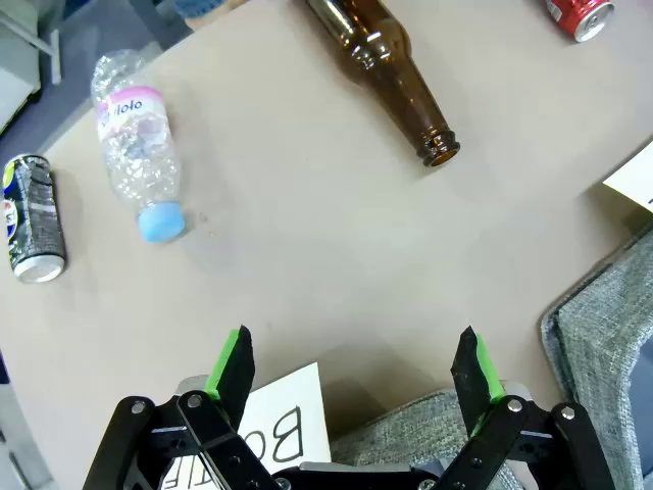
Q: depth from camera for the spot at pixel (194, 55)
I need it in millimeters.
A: 252 millimeters
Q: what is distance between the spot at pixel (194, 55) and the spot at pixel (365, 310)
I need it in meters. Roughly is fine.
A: 0.24 meters
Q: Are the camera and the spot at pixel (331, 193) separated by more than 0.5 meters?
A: no
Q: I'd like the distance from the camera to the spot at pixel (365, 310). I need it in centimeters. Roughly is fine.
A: 22 centimeters
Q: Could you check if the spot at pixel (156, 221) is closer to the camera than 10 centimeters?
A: no
